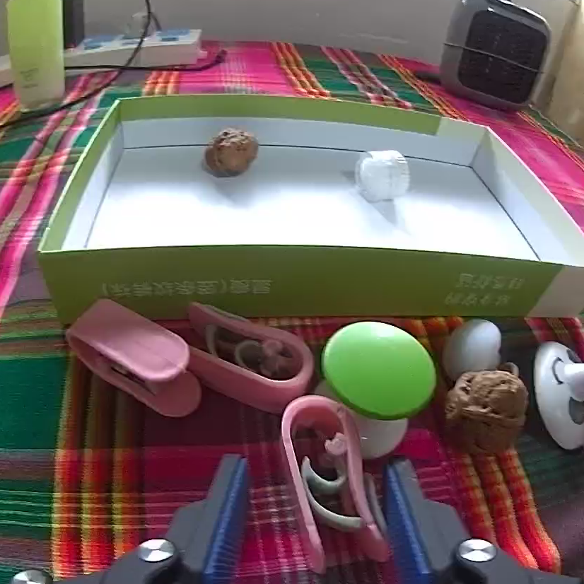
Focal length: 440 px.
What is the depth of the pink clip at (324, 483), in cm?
12.7
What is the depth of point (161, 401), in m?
0.129
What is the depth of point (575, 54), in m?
0.514
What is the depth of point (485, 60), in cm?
36.1
